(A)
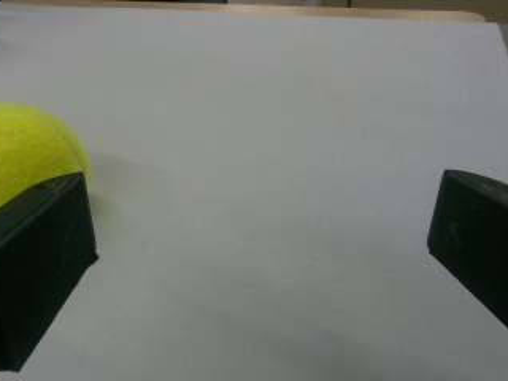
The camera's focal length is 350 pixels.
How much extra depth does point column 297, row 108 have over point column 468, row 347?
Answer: 12.0 centimetres
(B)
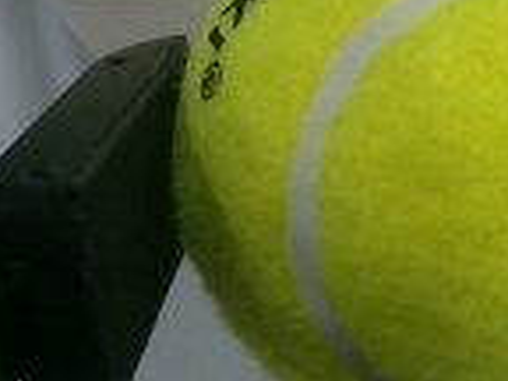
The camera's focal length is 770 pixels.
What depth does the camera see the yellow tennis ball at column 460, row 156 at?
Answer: 6.9 centimetres
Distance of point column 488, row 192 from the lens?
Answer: 6.8 centimetres
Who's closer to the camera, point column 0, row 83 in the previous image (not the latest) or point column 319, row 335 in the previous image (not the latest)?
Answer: Point column 319, row 335 in the previous image (not the latest)
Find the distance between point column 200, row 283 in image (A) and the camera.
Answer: 14.5 centimetres
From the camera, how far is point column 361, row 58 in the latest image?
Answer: 7.2 centimetres
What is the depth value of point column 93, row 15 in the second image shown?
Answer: 13.5 centimetres
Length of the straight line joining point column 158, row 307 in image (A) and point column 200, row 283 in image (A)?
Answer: 2.0 centimetres
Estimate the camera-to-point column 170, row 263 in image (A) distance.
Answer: 15.3 centimetres
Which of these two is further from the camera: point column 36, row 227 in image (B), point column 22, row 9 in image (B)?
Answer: Point column 22, row 9 in image (B)
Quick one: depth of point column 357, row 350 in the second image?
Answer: 7.8 centimetres
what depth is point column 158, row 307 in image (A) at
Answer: 13.8 centimetres
